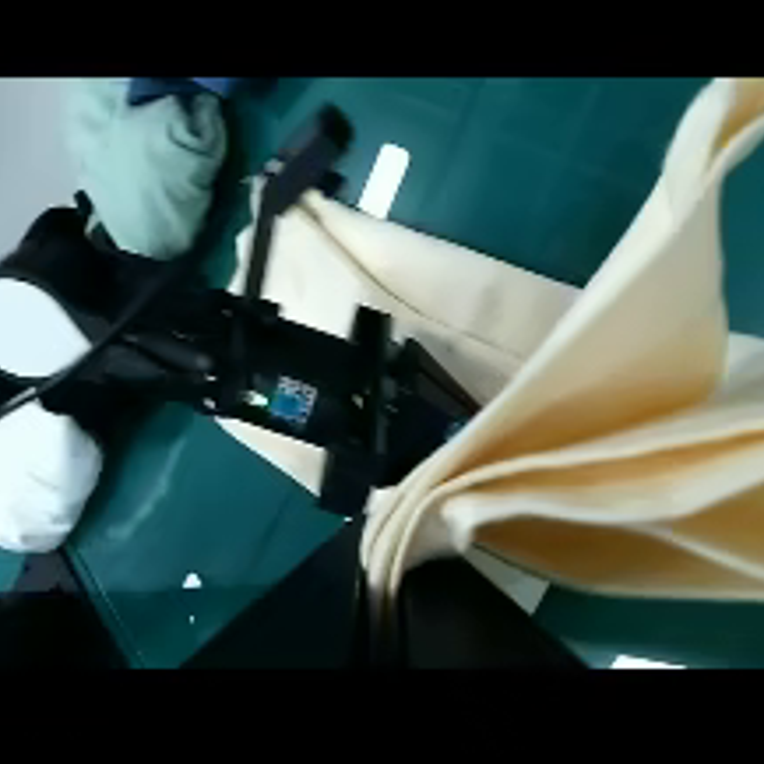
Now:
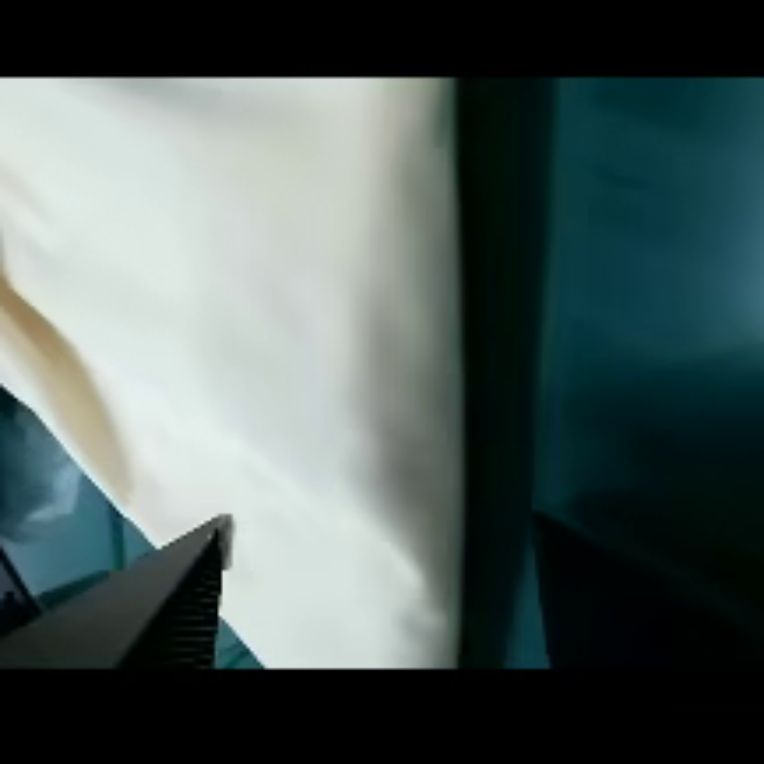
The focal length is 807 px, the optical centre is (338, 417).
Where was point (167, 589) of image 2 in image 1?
on the gripper
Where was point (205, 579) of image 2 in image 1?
on the gripper
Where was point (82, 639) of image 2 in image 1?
on the gripper
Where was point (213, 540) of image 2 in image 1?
on the gripper
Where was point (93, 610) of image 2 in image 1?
on the gripper
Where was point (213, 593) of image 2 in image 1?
on the gripper
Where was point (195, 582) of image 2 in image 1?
on the gripper
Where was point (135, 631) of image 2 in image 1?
on the gripper
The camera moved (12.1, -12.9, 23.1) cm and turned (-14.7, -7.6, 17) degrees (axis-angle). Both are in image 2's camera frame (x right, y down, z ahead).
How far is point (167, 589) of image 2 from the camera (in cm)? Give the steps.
In image 1: it moves with the camera, so can't triangulate
Depth ≈ 12.6 cm
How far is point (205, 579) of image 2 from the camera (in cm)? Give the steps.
In image 1: it moves with the camera, so can't triangulate
Depth ≈ 14.4 cm
